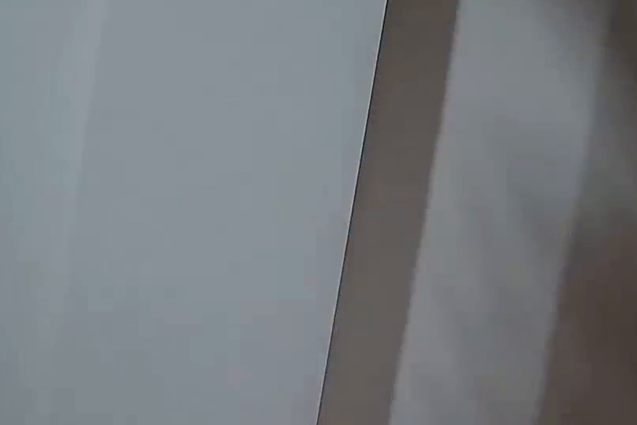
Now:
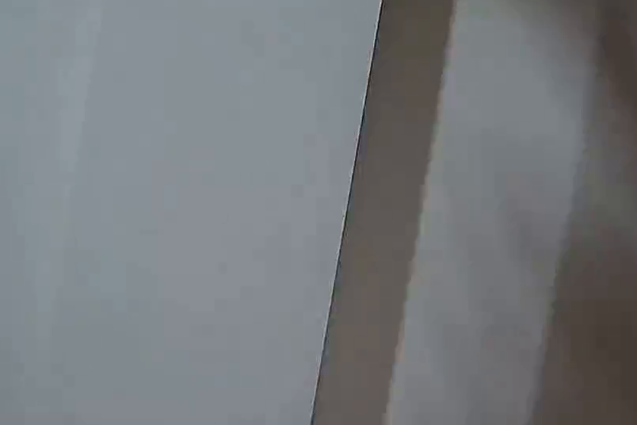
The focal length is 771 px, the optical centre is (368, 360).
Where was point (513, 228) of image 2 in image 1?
[521, 211]
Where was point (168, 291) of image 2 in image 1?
[177, 274]
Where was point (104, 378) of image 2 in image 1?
[114, 362]
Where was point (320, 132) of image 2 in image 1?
[328, 114]
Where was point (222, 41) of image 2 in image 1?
[229, 23]
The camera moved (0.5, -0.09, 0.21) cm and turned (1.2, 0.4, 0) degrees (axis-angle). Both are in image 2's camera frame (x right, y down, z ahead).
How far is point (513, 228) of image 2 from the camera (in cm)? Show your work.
In image 1: (521, 211)
Lens distortion: small
Without the rotation = (521, 211) rotated by (-1.2, -0.4, 0) degrees = (515, 228)
Parallax in x = 515 - 513 = 2 px, too small to triangulate
Estimated depth ~ 161.1 cm
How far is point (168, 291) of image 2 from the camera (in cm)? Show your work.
In image 1: (177, 274)
Lens distortion: small
Without the rotation = (177, 274) rotated by (-1.2, -0.4, 0) degrees = (172, 290)
Parallax in x = 172 - 168 = 4 px, too small to triangulate
Estimated depth ~ 137.7 cm
